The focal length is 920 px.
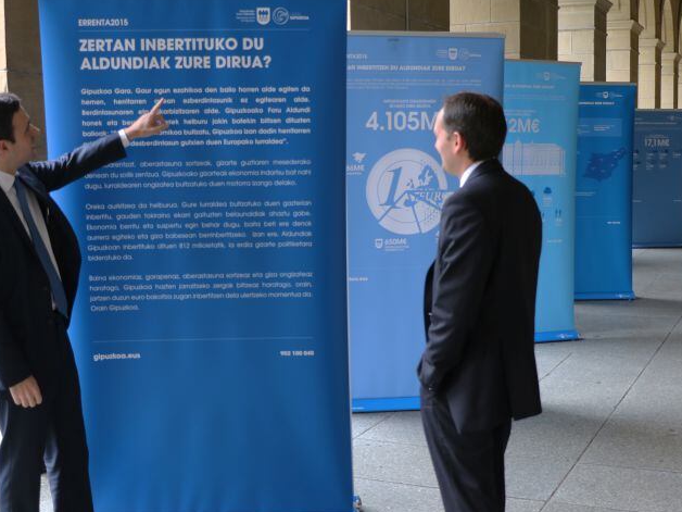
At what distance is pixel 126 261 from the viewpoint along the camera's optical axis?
3.63 m

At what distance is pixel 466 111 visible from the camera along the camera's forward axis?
8.64 ft

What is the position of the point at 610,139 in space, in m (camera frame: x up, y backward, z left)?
(1.20, -9.45, -2.78)

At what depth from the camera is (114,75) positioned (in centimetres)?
356

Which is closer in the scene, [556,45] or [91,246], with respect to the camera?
[91,246]

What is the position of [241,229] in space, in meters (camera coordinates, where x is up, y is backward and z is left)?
(0.10, -3.62, 0.39)

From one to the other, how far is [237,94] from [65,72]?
0.67m

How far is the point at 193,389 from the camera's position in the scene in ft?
12.2

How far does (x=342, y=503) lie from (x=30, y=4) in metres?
2.79

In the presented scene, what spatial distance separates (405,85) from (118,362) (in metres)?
2.59

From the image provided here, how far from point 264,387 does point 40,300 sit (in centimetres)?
99

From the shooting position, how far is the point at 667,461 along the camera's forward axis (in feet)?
15.4

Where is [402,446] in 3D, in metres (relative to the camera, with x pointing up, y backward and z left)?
(-1.03, -4.98, -0.33)

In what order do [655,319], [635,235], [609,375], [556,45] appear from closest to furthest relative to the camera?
[609,375], [655,319], [556,45], [635,235]

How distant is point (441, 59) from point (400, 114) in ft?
1.33

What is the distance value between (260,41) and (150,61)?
43 cm

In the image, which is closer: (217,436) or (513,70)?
(217,436)

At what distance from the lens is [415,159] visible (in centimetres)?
551

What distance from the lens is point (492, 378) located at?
264 centimetres

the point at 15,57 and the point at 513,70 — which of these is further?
the point at 513,70

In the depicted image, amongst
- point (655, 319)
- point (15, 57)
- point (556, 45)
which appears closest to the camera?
point (15, 57)

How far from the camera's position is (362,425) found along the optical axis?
539 centimetres

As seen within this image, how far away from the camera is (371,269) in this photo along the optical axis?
219 inches
